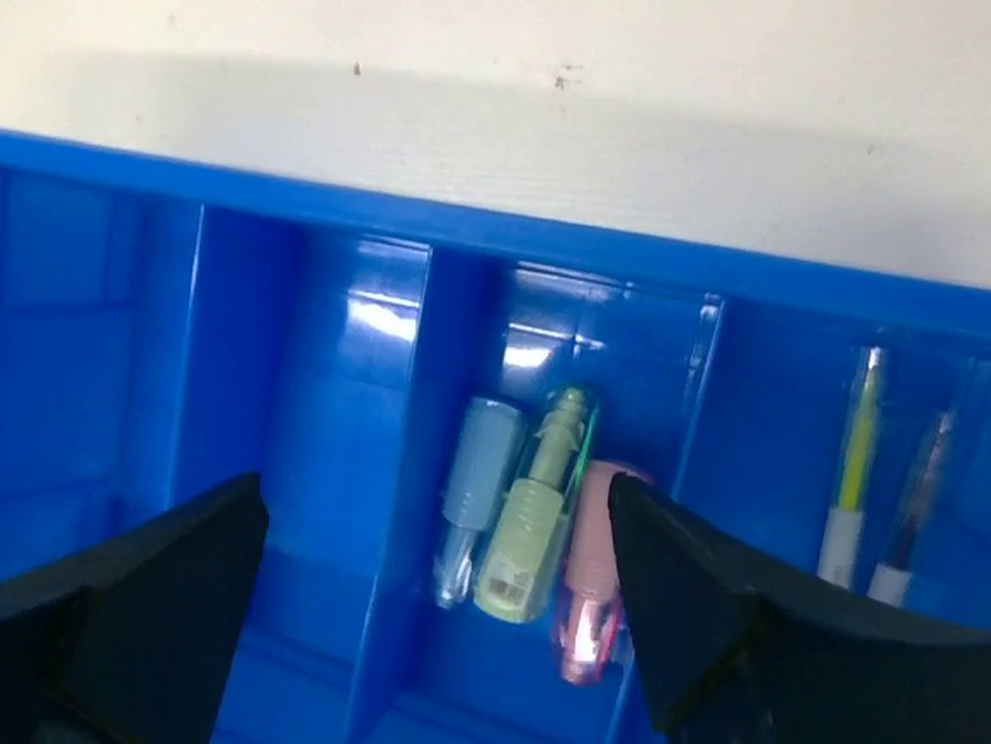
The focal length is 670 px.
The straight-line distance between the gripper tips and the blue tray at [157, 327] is 20.3 centimetres.
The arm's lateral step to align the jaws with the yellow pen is 13.4 centimetres to the right.
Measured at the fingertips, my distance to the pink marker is 11.7 centimetres.
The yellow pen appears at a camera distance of 21.1 centimetres.
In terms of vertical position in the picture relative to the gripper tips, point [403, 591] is further down.
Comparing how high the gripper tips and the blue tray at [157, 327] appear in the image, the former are lower.
